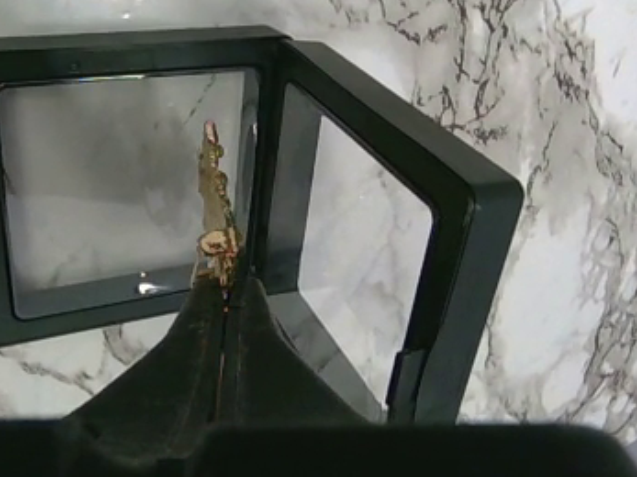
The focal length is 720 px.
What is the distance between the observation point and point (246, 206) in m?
0.179

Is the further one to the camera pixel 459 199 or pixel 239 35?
pixel 239 35

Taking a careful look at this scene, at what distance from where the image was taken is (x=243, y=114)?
16.8cm

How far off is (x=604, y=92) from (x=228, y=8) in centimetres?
13.0

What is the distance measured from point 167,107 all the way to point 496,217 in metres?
0.083

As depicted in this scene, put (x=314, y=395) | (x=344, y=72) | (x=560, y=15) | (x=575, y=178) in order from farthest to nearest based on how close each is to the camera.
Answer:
(x=575, y=178)
(x=560, y=15)
(x=344, y=72)
(x=314, y=395)

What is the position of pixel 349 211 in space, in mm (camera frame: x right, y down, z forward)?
(8, -8, 202)

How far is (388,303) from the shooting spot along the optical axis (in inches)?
9.10

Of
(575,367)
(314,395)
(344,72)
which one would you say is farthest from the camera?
(575,367)

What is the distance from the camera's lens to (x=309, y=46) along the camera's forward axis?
148mm

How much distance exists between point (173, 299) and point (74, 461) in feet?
0.484

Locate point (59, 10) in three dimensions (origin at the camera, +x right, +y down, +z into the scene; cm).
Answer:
(-5.1, -4.5, 13.6)

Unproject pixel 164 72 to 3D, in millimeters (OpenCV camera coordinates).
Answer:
(-31, -34, 143)

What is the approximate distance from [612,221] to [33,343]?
0.199 meters

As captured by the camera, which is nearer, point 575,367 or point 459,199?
point 459,199

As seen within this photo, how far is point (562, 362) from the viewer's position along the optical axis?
0.301m

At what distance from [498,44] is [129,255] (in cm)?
11.2

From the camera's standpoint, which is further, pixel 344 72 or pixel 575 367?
pixel 575 367

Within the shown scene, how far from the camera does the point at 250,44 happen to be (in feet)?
0.486

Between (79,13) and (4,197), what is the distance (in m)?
0.041

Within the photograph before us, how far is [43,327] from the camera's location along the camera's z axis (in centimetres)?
16.7

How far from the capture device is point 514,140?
21.8 centimetres

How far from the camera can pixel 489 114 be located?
208 mm
